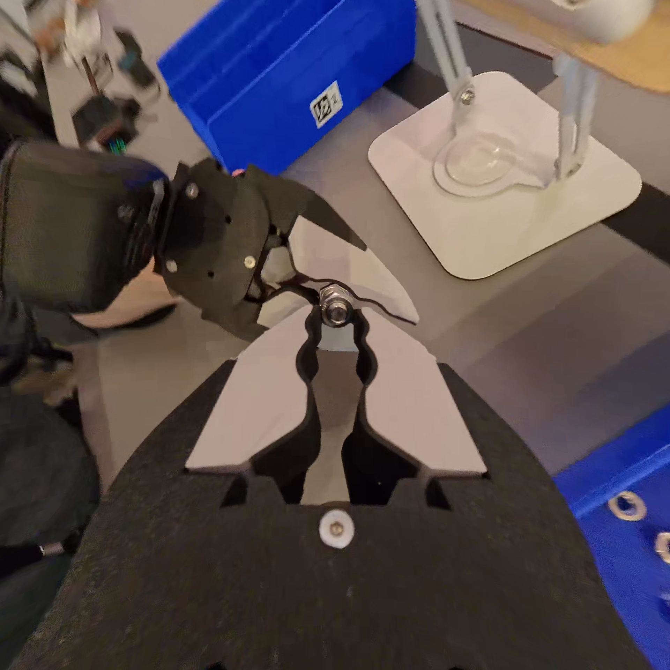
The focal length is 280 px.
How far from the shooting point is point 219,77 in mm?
417

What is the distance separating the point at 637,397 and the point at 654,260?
4.24 inches

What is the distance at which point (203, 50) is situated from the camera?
39.2 cm

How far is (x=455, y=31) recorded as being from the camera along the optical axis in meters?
0.241

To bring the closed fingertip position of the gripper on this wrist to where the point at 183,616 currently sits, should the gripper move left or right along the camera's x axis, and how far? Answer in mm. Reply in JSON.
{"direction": "left", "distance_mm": 22}

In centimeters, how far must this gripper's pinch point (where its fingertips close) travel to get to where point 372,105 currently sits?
36.7

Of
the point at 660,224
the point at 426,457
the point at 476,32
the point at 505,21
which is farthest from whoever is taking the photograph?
the point at 476,32

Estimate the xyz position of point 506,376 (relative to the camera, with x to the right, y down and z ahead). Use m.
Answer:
(0.136, 0.033, 0.223)

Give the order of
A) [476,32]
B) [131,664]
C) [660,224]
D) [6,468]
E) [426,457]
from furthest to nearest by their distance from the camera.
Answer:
[476,32], [6,468], [660,224], [426,457], [131,664]

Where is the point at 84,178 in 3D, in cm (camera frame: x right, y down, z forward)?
(-6.2, -3.9, 7.0)

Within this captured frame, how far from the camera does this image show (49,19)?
3.699 feet

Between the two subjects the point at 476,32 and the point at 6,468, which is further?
the point at 476,32

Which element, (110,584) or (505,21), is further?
(505,21)

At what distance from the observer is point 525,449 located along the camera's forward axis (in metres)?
0.067

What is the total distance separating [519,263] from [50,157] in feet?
0.957

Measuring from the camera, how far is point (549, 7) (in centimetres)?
10.8

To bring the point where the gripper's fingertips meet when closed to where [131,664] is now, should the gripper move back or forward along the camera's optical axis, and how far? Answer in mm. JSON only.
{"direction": "back", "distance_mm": 107}

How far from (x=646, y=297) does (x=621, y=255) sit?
0.038 metres

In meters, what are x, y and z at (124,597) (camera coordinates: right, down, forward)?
(-0.031, 0.038, 0.041)

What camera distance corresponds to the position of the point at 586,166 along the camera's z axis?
24.8cm

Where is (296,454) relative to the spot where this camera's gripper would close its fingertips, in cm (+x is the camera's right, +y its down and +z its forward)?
(-1.1, 4.0, -7.3)

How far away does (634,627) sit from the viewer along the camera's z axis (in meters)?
0.160

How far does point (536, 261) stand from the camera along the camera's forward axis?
0.794ft

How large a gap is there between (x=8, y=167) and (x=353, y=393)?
235 millimetres

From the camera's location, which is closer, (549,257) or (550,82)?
(549,257)

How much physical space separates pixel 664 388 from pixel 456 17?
486 millimetres
